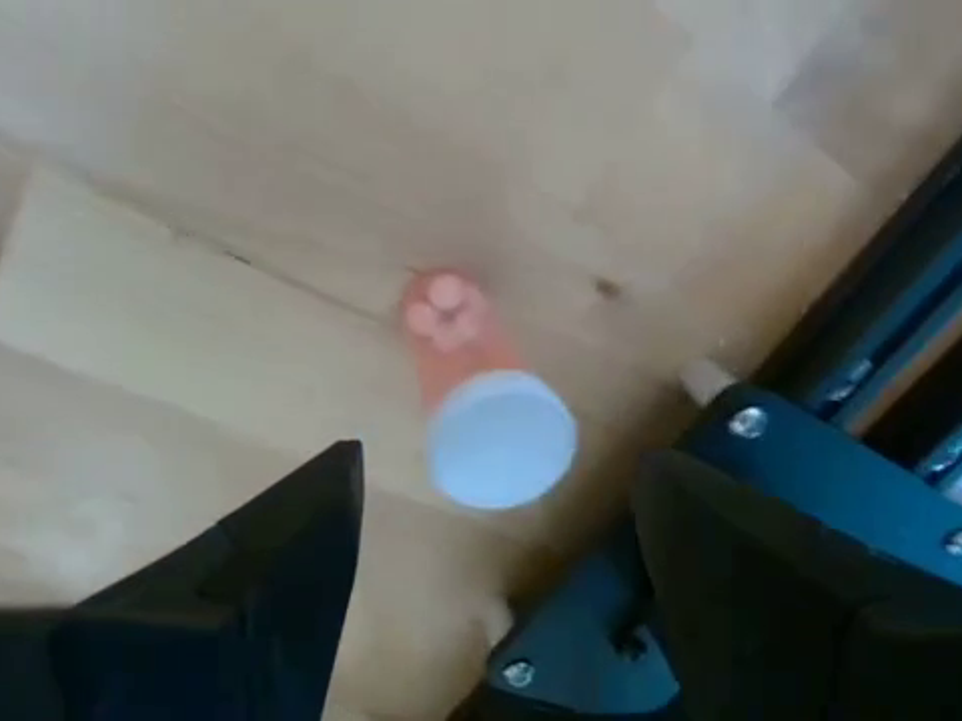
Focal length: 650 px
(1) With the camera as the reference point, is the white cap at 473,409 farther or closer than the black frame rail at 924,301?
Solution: Closer.
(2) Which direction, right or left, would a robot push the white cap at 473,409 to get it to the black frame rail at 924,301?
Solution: Right.
